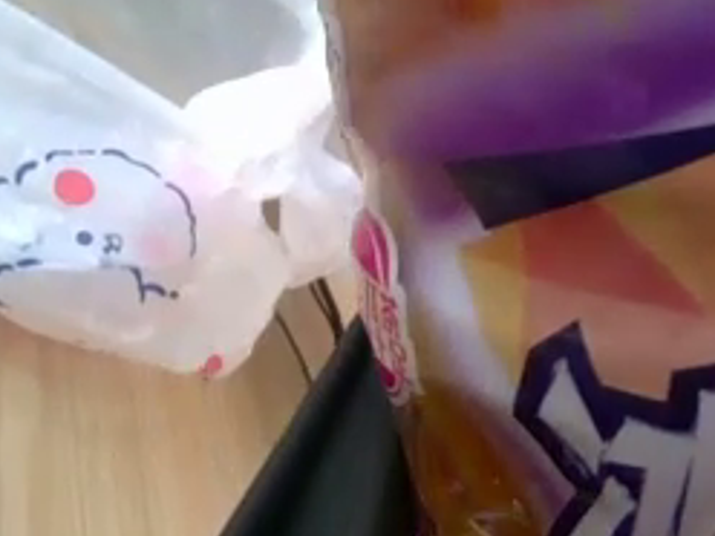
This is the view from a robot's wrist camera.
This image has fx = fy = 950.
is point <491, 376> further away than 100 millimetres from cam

No

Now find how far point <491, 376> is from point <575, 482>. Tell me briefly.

Roughly 12 millimetres in a straight line.

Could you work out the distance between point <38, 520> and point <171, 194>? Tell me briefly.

118 millimetres or so.

